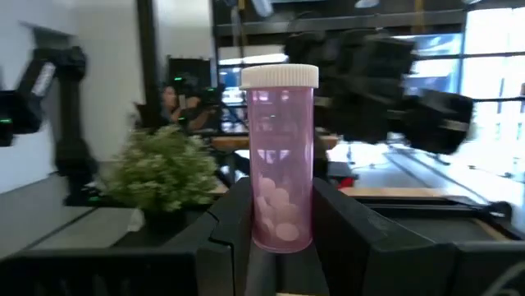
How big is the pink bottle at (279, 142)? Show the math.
Physical span ≈ 6.1 cm
Edge pixels: (279, 64), (279, 252)
Span in pixels = 252 - 64 = 188 px
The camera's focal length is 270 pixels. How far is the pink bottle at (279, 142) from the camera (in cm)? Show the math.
Depth = focal length * physical span / span in pixels = 270 * 6.1 / 188 = 8.8 cm
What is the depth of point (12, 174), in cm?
289.5
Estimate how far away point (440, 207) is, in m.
0.57
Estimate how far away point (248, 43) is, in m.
3.77
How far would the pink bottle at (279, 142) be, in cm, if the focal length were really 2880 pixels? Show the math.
Depth = focal length * physical span / span in pixels = 2880 * 6.1 / 188 = 93.4 cm
